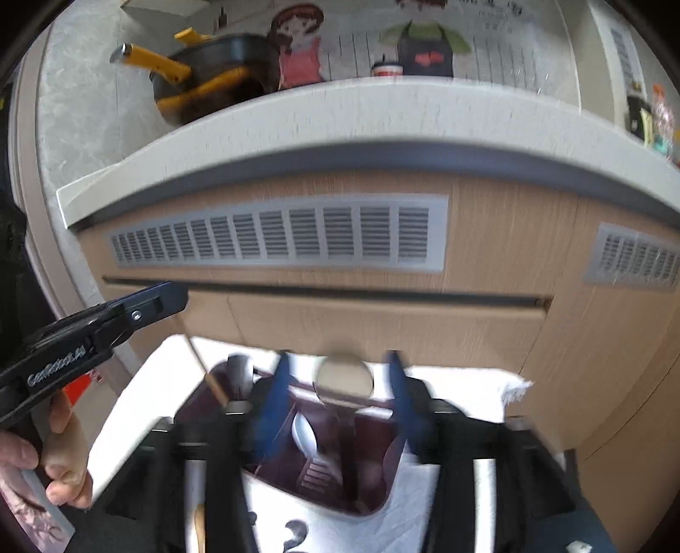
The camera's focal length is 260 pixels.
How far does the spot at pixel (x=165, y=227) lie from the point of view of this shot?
around 31.6 cm

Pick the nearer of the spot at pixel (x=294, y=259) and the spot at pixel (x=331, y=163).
the spot at pixel (x=331, y=163)

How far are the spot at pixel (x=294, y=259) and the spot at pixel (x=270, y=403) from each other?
around 22.8 cm

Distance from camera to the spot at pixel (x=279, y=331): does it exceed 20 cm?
yep

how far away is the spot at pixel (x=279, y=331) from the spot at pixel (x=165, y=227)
around 23.3 cm

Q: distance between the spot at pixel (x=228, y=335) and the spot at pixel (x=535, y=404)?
around 56.4 cm

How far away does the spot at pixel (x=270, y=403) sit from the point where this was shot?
around 8.2 cm

